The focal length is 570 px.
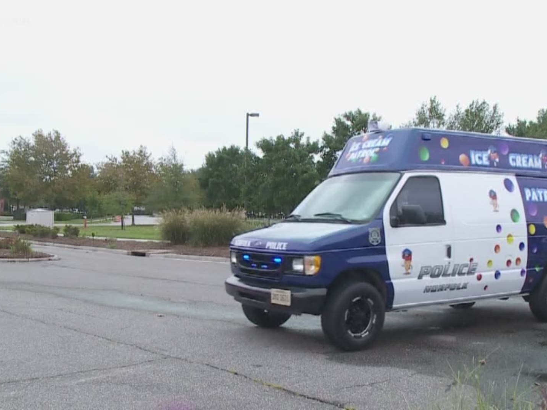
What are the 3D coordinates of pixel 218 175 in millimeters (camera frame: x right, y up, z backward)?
(-6292, 3355, -64773)

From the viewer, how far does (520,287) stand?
7.81 meters

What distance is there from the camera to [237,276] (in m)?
7.07

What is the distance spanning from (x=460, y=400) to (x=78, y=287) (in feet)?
31.1

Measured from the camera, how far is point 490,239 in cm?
736

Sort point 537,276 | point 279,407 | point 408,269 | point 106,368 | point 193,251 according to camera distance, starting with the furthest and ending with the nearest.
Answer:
point 193,251 > point 537,276 > point 408,269 > point 106,368 > point 279,407

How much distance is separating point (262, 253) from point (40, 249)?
734 inches

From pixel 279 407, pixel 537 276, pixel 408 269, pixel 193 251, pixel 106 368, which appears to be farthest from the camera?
pixel 193 251

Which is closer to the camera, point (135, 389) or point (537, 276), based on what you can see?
point (135, 389)

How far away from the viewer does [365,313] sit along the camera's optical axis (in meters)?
6.44

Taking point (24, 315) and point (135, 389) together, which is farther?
point (24, 315)

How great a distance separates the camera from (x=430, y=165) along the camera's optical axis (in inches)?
283

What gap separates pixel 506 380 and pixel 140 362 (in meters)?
3.62

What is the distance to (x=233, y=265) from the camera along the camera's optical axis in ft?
23.6

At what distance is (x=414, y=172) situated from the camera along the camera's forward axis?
6.98 metres

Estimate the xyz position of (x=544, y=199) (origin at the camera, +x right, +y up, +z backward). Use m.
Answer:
(3.94, 0.08, -8.19)

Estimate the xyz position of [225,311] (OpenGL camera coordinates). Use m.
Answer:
(-0.76, -1.68, -8.95)

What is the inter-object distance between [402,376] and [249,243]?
2.34m

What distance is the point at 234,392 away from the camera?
4919 millimetres

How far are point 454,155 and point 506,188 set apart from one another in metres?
0.95

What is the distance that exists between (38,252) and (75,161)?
53.7 m

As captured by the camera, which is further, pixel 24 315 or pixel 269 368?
pixel 24 315

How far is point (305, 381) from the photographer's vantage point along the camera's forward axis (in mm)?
5254
